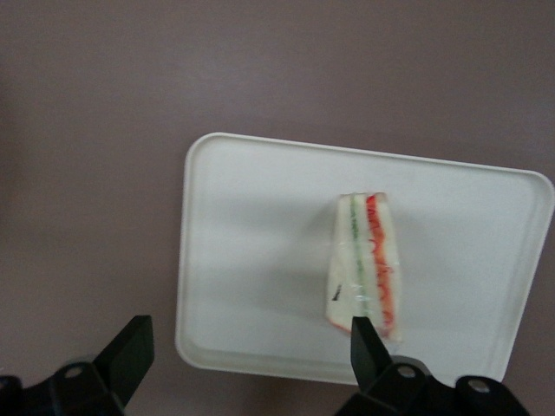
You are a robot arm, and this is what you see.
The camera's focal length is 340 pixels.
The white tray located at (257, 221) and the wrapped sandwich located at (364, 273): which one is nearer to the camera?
The wrapped sandwich.
